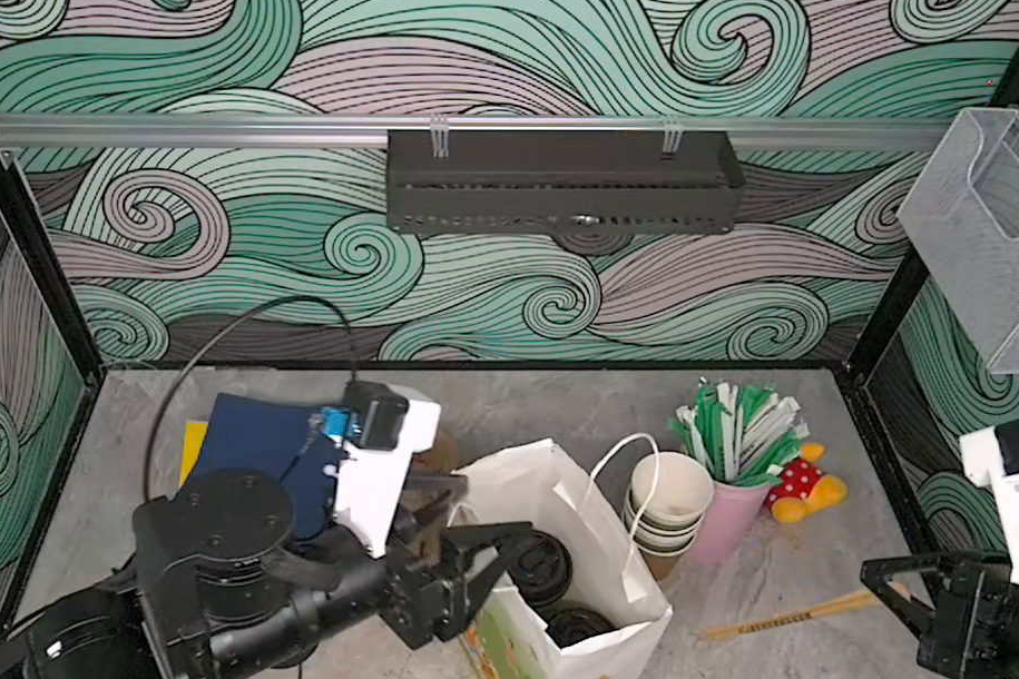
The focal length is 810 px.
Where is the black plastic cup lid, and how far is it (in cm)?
(587, 622), 82.5 cm
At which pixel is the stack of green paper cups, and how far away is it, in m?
(667, 519), 0.872 m
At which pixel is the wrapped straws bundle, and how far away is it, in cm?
(744, 436), 94.6 cm
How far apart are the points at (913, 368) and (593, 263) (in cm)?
48.1
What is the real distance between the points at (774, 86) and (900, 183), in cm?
23.7
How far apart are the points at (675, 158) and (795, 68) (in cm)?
16.1
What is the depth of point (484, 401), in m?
1.195
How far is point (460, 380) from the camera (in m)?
1.217
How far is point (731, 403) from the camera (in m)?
0.926
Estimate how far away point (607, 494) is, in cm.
75.8
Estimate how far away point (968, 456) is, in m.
0.469
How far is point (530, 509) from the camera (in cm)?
90.3
